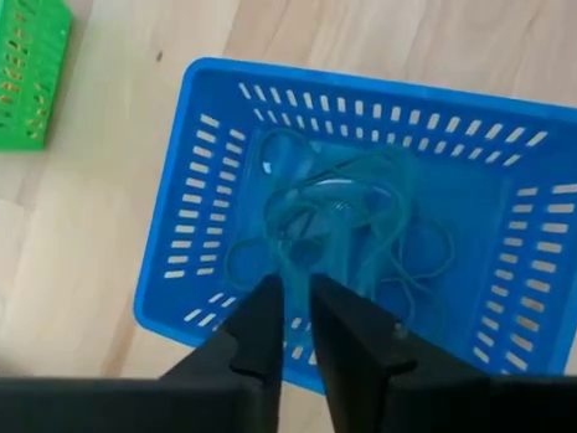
right of the claw: the green basket @ 26,44?
Nope.
Work out where to send the fingers, relative to themselves, to reach the blue basket @ 523,160. Reply in plain English.
To get to the blue basket @ 523,160: 9.7 centimetres right, 2.6 centimetres up and 6.3 centimetres forward.
Would the gripper still be short of the green basket @ 26,44 after advancing 9 centimetres in the direction it points?
Yep.
